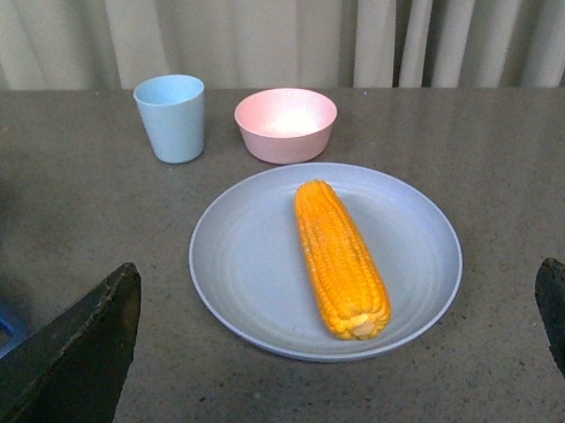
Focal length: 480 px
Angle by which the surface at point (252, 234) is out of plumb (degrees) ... 79
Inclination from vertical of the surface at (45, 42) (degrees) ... 4
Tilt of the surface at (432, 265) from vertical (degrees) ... 58
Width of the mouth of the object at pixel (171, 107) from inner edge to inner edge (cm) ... 7
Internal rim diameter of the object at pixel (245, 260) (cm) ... 20
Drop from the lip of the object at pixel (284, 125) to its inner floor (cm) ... 4
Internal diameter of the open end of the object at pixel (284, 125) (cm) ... 11
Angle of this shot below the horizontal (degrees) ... 39
